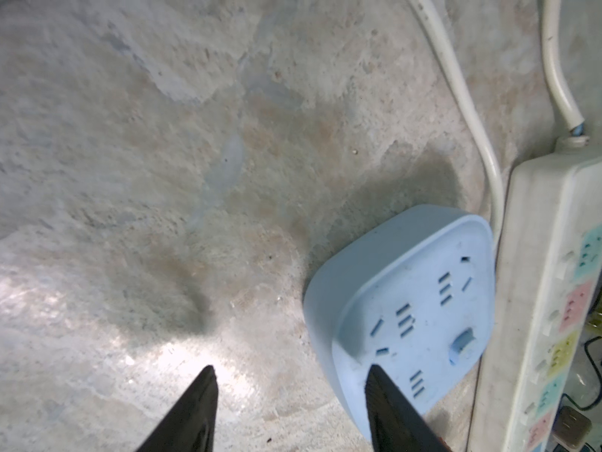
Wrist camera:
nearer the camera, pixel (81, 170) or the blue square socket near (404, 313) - pixel (81, 170)
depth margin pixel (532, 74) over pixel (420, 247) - 5.0 centimeters
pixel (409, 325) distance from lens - 11.0 centimeters
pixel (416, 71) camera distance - 11.6 centimeters
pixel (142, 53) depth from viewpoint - 7.3 centimeters
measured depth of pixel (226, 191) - 9.3 centimeters
